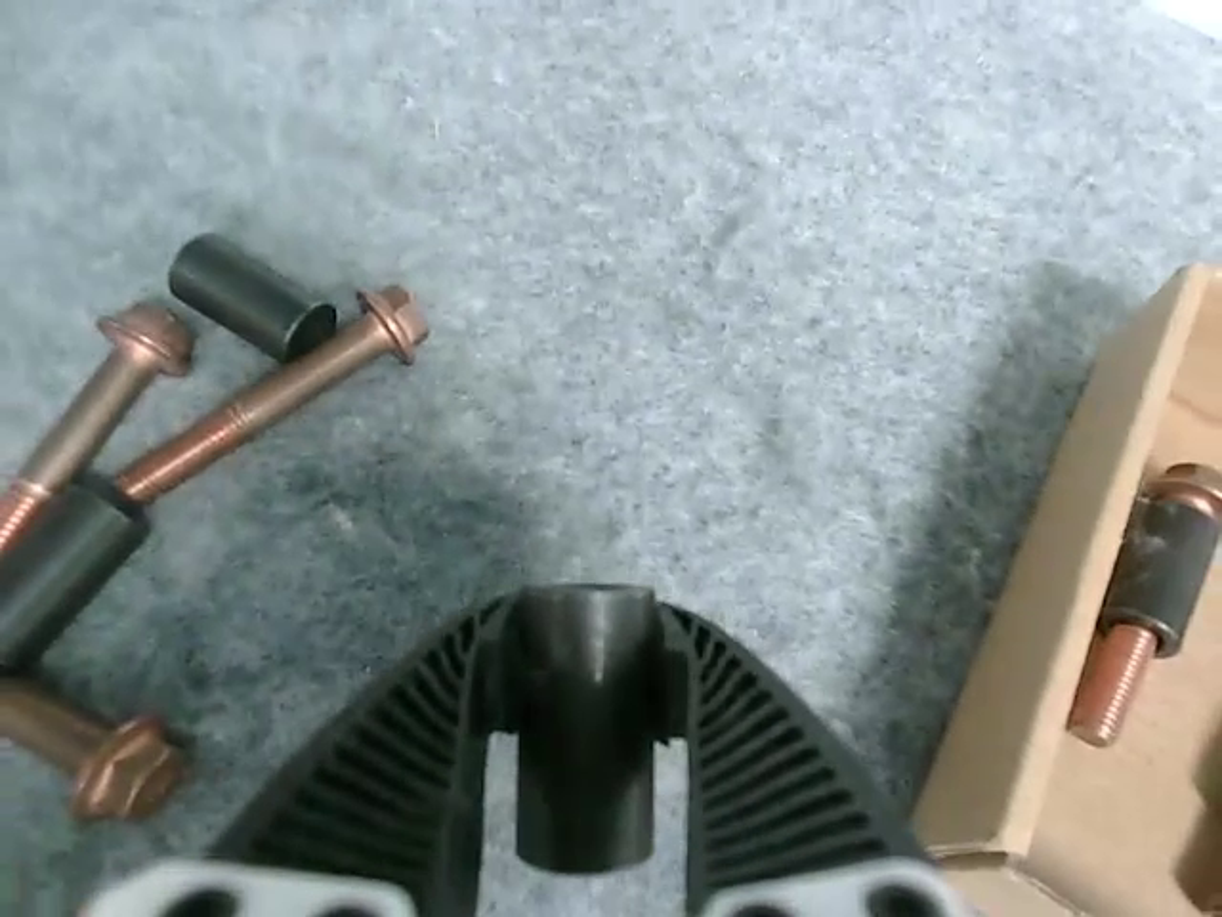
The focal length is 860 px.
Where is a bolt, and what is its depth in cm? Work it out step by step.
Position in the image: (392, 325)
Edges: (122, 469), (416, 310)
Span in pixels = sqrt((416 - 122)**2 + (469 - 310)**2) = 334 px
Physical span ~ 7.0 cm
Depth = focal length * physical span / span in pixels = 860 * 7.0 / 334 = 18.0 cm
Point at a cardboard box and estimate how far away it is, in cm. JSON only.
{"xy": [1062, 793], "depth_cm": 18.5}
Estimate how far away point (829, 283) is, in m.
0.24
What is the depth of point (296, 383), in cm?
19.2
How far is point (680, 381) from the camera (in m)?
0.22
